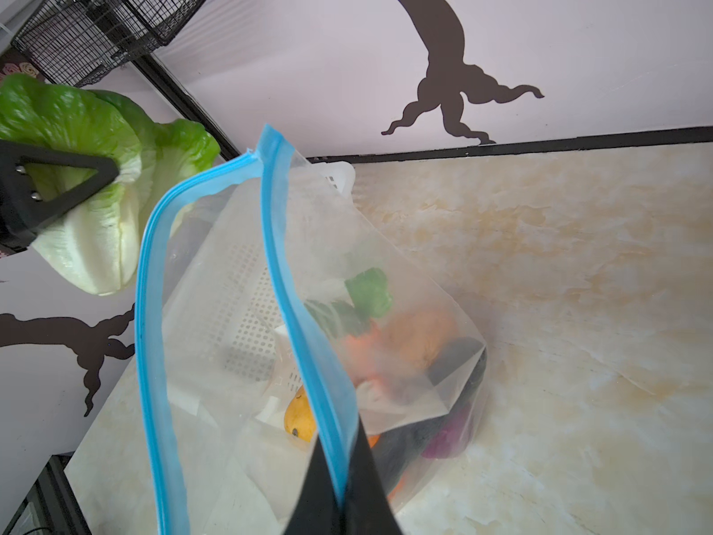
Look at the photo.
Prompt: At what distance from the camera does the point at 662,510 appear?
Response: 24.5 cm from the camera.

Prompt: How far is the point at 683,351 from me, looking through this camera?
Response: 27.8 cm, roughly.

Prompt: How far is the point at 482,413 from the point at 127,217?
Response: Roughly 38.7 cm.

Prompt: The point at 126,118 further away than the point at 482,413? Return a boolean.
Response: False

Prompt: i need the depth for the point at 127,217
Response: It's about 26.2 cm away.

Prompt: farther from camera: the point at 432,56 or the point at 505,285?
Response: The point at 432,56 is more distant.

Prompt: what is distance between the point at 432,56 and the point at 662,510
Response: About 50.2 cm, straight-line.

